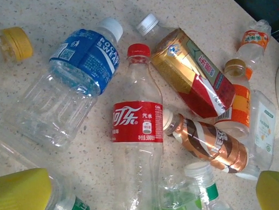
Need the vertical delta between the gripper's pointing axis and the blue-labelled bottle seen at (85, 60) in tool coordinates. Answer in inches. Just the number. Use signs: + is up.
0.7
How far should the hand move laterally to line up with the blue-labelled bottle seen at (85, 60)? Answer in inches. Just the number. Use signs: + is right.
-2.6
hmm, the red-labelled cola bottle seen at (137, 122)... left of my hand or right?
left
